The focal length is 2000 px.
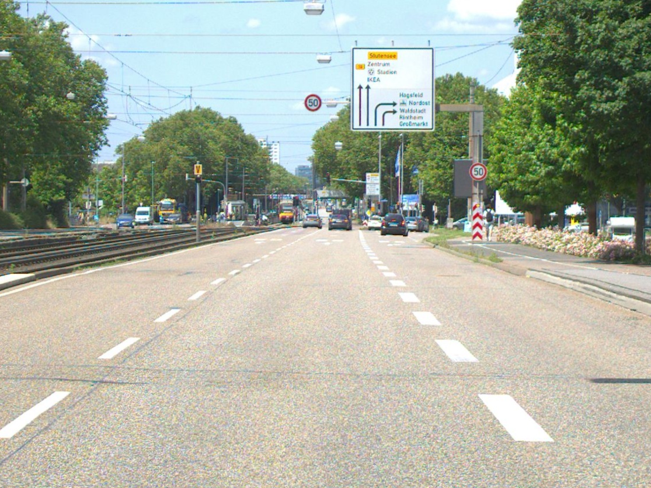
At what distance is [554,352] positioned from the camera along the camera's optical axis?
66.4ft

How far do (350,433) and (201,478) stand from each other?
234 centimetres

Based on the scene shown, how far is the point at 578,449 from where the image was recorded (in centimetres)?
1246

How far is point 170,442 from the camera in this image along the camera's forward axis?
499 inches

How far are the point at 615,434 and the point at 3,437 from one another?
400 centimetres

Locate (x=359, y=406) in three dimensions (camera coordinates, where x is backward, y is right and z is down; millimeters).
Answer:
(-14918, 255, 1201)

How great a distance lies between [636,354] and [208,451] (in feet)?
28.5

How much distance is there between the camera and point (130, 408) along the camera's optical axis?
583 inches

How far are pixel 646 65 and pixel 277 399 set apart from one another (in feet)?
100

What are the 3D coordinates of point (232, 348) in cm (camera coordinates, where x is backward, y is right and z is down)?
(-2028, -94, 106)

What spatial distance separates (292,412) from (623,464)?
329cm

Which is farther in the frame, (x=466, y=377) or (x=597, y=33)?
(x=597, y=33)

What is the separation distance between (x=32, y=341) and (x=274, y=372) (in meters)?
4.22

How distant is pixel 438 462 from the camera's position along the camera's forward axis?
39.1ft

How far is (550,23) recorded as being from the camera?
54144 millimetres

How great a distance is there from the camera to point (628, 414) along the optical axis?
47.7 ft

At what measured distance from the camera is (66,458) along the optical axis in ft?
39.3

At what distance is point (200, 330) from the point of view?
23.3m

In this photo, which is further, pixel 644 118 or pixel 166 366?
pixel 644 118

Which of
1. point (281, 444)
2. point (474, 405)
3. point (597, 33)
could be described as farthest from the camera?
point (597, 33)

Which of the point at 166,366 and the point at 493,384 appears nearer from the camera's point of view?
the point at 493,384

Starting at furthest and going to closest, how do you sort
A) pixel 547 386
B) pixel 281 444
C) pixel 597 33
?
pixel 597 33 → pixel 547 386 → pixel 281 444

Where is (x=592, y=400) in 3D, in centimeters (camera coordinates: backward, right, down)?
(-1545, 206, 120)
